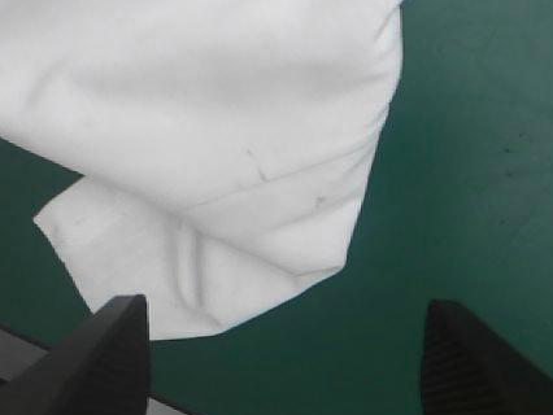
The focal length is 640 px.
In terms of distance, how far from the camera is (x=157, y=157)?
0.21 metres

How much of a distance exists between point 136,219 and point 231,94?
0.206 feet

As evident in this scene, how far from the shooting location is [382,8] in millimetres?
187

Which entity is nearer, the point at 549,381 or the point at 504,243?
the point at 549,381

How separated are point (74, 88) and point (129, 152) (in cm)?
2.7

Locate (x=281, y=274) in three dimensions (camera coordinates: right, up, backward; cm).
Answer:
(0.2, -2.4, -22.9)

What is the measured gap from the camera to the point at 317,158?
0.21m

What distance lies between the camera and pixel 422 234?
22.6 centimetres

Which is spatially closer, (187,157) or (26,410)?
(26,410)

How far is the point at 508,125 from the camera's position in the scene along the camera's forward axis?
0.688ft

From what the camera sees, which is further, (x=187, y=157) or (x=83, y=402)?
(x=187, y=157)

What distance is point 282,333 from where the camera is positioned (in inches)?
9.62

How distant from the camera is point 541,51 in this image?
20.2cm

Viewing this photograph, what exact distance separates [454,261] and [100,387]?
15.9cm

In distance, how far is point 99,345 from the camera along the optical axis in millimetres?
98

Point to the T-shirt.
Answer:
(190, 61)

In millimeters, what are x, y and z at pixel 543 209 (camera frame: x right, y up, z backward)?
(90, -1, -218)

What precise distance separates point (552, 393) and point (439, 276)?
0.14 meters
